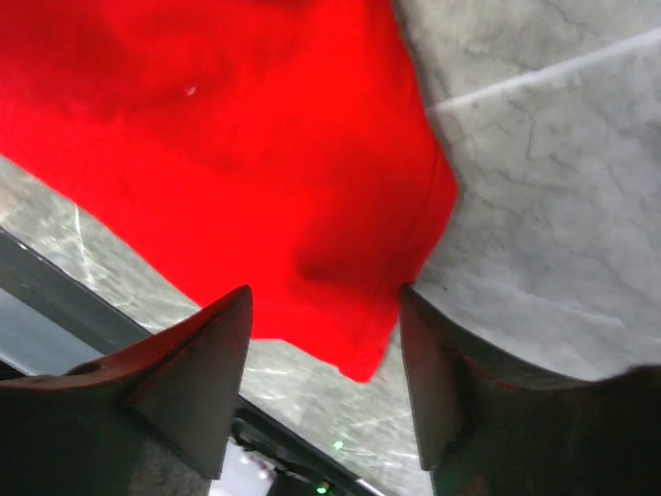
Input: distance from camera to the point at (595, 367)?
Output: 5.6 inches.
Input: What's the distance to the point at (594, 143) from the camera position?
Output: 3.6 inches.
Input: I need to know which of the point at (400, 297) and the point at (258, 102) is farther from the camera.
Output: The point at (400, 297).
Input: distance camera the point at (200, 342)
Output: 3.7 inches.
